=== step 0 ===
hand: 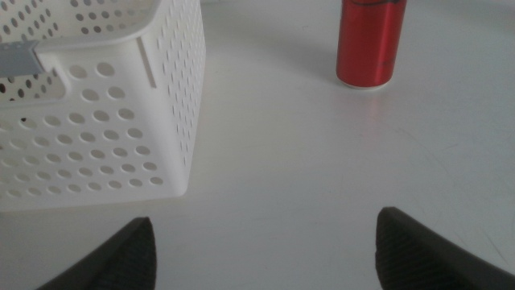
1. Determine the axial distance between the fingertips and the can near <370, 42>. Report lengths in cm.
24.2 cm
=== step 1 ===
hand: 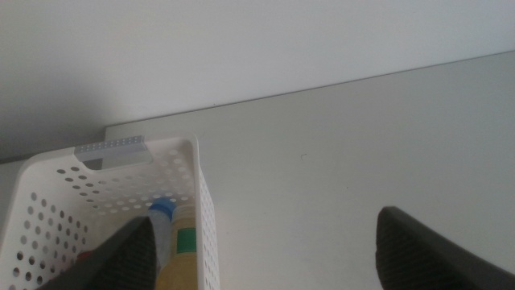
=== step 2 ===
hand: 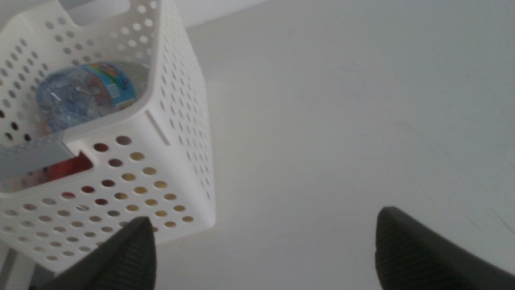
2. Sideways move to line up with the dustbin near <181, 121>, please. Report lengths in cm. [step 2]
6.1 cm left
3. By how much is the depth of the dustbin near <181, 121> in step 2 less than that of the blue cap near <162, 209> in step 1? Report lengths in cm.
18.9 cm
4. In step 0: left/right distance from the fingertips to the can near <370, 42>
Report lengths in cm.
9.9 cm right
